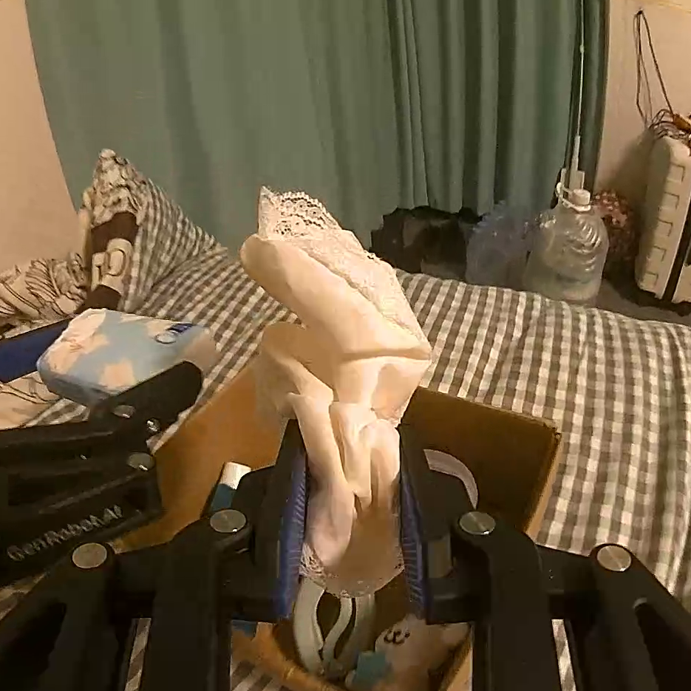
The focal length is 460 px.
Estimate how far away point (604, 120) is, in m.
1.551
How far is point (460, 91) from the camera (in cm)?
178.1
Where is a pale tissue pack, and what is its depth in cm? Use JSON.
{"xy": [102, 352], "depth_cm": 16.9}
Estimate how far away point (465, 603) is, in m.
0.064
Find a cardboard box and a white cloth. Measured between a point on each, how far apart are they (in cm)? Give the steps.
Cardboard box: at (508, 449), depth ≈ 26.2 cm
White cloth: at (344, 373), depth ≈ 11.7 cm
Difference in the image plane ≈ 12.0 cm
Depth difference = 26.2 − 11.7 = 14.5 cm
Total distance = √(difference in the image plane² + depth difference²) = √(12.0² + 14.5²) = 18.8 cm
